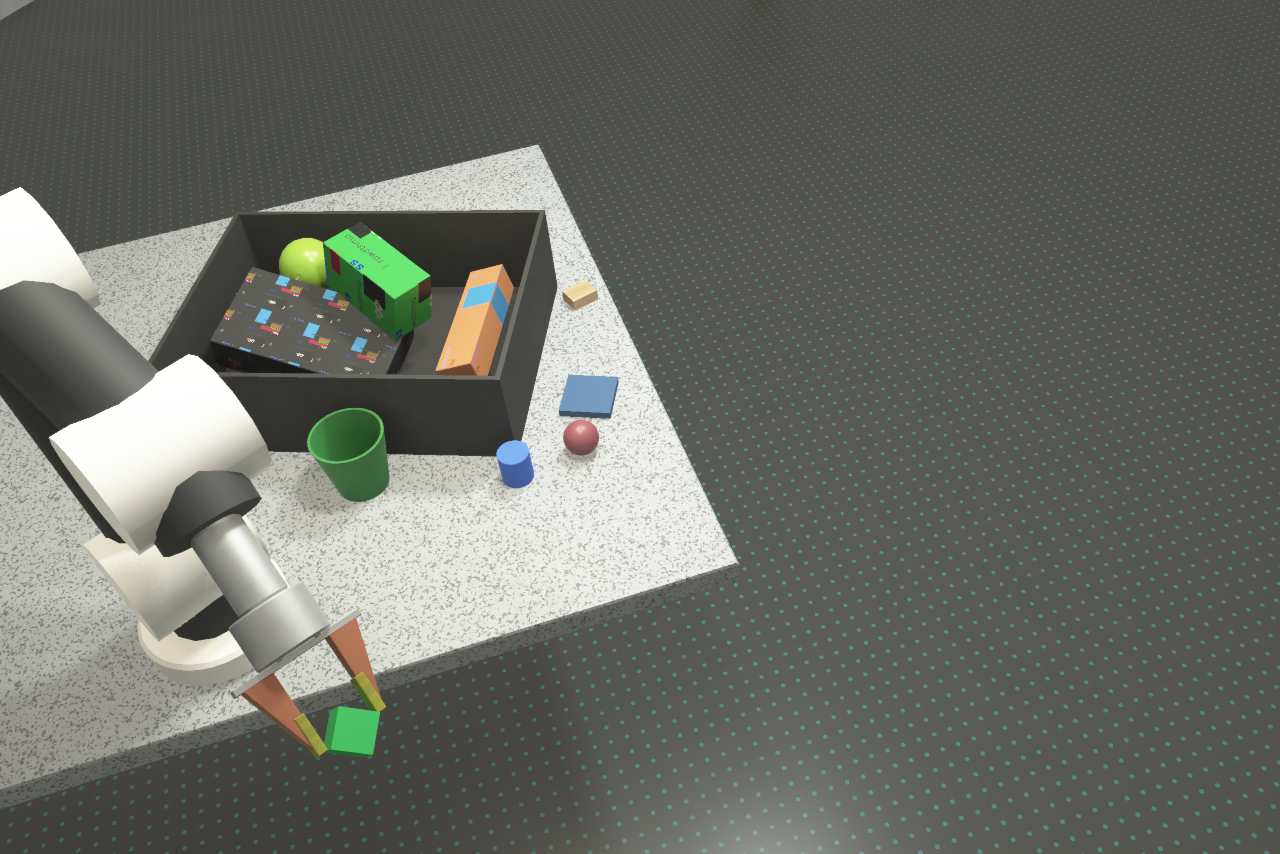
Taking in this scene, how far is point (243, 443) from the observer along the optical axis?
0.850m

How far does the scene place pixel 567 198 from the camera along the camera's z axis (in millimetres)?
2848

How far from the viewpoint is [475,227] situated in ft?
4.502

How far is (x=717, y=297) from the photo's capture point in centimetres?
252.7

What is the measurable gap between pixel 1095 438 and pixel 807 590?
67.7cm

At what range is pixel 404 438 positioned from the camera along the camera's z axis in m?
1.227

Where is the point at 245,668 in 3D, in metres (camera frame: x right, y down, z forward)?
(-0.378, 0.231, 1.054)

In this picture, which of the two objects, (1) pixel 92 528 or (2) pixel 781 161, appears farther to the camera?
(2) pixel 781 161

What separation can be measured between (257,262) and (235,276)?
64 mm

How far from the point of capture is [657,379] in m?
2.355

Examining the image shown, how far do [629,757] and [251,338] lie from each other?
35.85 inches

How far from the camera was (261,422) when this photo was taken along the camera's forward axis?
1.231 metres

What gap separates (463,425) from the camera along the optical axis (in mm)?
1202

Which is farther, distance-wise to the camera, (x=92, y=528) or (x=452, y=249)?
(x=452, y=249)

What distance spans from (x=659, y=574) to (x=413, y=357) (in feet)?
1.493

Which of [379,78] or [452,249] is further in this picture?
[379,78]

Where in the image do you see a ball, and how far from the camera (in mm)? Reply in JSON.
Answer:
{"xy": [581, 437], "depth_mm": 1197}

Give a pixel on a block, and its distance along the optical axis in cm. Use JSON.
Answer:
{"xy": [580, 295], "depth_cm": 139.6}

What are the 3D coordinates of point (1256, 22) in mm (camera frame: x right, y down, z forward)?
(1789, -1174, 3192)
